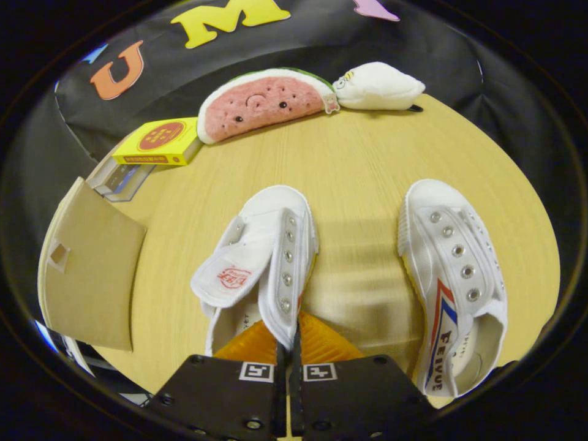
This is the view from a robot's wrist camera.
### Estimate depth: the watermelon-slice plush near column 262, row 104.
31.4 cm

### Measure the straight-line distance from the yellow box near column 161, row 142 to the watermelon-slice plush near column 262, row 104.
28.0 cm

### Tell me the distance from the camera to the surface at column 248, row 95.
30.0 cm

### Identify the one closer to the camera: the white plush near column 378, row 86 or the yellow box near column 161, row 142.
the white plush

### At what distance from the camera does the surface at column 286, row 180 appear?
26.9 cm

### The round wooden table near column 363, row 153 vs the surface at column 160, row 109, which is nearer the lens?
the round wooden table near column 363, row 153

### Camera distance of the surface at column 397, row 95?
26.0 cm

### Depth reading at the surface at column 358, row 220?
20.5 cm

